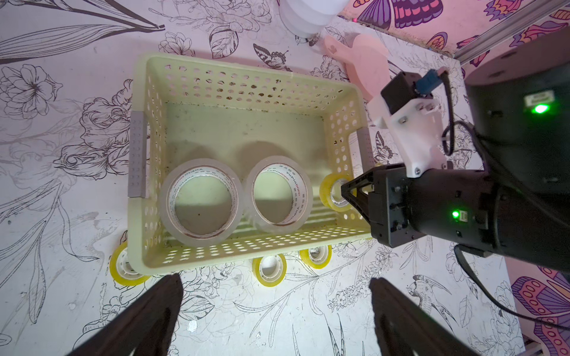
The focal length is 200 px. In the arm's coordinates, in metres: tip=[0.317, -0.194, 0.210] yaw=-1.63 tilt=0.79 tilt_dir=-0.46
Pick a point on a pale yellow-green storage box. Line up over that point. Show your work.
Pale yellow-green storage box: pixel (236, 114)
Spot straight below the gripper: (235, 256)
Gap right in the picture ~ 0.008 m
Gap up in the picture ~ 0.191 m
Picture right, in the arm's axes = (cos(yaw), sin(yaw)) = (cos(-1.63), sin(-1.63)) = (-0.059, -0.998)
Picture up, in the arm's axes = (-sin(yaw), cos(yaw)) = (0.998, -0.059)
Move = gap right * picture right + gap up * picture up = 0.008 * (-0.059, -0.998) + 0.191 * (0.998, -0.059) = (0.190, -0.019) m
Target = tip + move = (0.317, -0.194) + (0.190, -0.019) = (0.507, -0.213) m
Distance to move = sqrt(0.190**2 + (-0.019)**2) = 0.191 m
Lined up to begin with (within 0.02 m)? 0.191 >= 0.02, so no
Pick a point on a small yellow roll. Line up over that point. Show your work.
Small yellow roll: pixel (315, 260)
Spot straight below the gripper: (235, 256)
Gap right in the picture ~ 0.136 m
Gap up in the picture ~ -0.021 m
Picture right, in the arm's axes = (cos(yaw), sin(yaw)) = (cos(-1.63), sin(-1.63)) = (-0.059, -0.998)
Picture up, in the arm's axes = (-sin(yaw), cos(yaw)) = (0.998, -0.059)
Move = gap right * picture right + gap up * picture up = 0.136 * (-0.059, -0.998) + (-0.021) * (0.998, -0.059) = (-0.029, -0.134) m
Target = tip + move = (0.317, -0.194) + (-0.029, -0.134) = (0.288, -0.328) m
Distance to move = sqrt((-0.029)**2 + (-0.134)**2) = 0.137 m
Lined up to begin with (within 0.02 m)? 0.137 >= 0.02, so no
